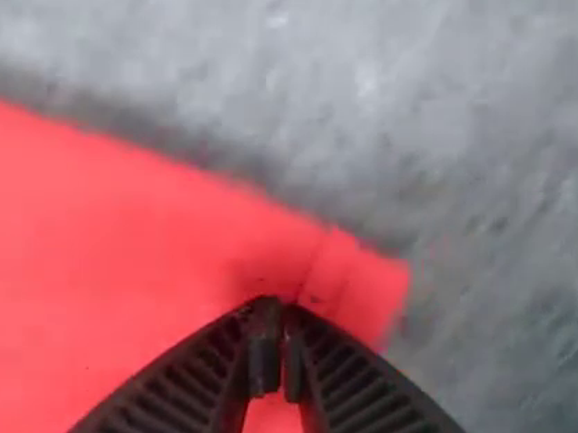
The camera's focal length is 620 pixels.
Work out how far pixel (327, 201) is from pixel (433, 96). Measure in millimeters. Approximately 29 mm
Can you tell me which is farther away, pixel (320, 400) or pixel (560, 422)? Pixel (560, 422)
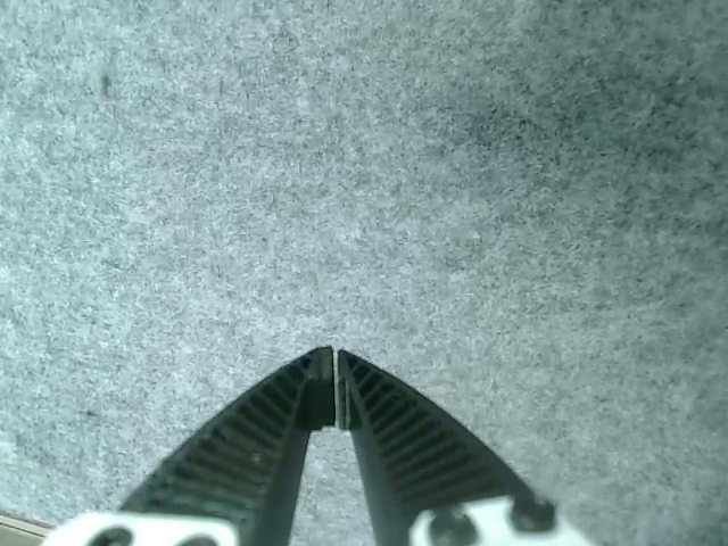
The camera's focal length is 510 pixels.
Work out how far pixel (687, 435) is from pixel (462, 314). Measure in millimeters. Approximately 113 mm
